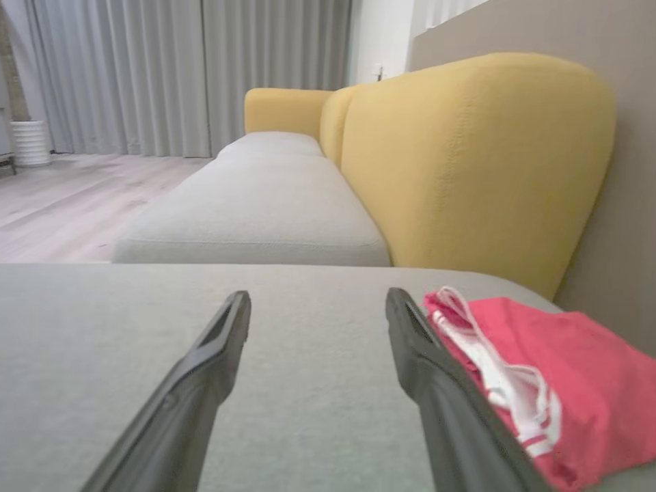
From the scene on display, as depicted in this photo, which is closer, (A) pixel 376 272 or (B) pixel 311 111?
(A) pixel 376 272

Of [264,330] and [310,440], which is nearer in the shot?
[310,440]

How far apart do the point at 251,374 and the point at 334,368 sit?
68 millimetres

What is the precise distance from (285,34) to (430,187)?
11.537 ft

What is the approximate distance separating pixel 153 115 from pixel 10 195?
1.868m

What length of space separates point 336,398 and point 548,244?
561 millimetres

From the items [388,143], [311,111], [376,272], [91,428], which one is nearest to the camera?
[91,428]

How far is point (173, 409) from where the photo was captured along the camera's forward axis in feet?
0.207

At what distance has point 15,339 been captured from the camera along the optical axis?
26.8 cm

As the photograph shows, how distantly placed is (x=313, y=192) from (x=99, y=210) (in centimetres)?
154.7

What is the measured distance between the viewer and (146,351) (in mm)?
267

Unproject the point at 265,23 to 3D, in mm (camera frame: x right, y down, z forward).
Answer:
(-612, -2164, 3388)

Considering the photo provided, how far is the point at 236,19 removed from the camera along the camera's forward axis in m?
3.338

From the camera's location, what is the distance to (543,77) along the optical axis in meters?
0.537

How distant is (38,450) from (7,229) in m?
1.895

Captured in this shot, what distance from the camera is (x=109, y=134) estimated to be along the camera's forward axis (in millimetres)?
3583

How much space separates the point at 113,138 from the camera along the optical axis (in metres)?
3.597

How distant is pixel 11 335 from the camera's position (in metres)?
0.273

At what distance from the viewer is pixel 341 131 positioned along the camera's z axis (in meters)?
1.719

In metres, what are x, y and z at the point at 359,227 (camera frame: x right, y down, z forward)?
(0.067, -0.039, 0.741)

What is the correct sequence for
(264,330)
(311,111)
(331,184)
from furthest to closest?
(311,111)
(331,184)
(264,330)

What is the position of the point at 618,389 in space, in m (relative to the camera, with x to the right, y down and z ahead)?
(0.221, 0.109, 0.248)

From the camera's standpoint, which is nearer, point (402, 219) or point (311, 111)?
point (402, 219)
